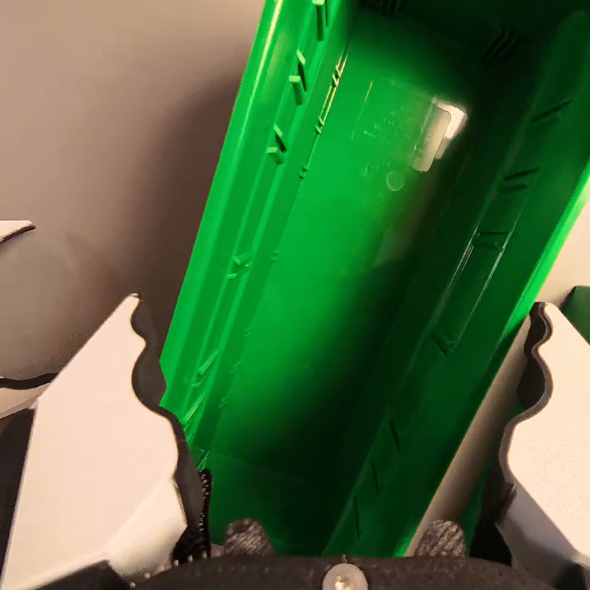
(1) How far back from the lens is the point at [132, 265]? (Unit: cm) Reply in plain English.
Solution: Seen from the camera, the point at [132, 265] lies at a depth of 28.6 centimeters.
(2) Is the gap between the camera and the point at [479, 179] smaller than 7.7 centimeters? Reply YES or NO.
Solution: NO.
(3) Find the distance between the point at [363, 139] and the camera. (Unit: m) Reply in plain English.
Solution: The point at [363, 139] lies at roughly 0.199 meters from the camera.
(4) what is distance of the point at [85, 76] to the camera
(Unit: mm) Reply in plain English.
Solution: Seen from the camera, the point at [85, 76] lies at a depth of 267 millimeters.
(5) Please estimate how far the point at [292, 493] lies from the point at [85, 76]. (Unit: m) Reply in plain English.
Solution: The actual distance between the point at [292, 493] and the point at [85, 76] is close to 0.286 meters.
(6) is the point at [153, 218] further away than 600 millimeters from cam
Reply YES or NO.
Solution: NO.
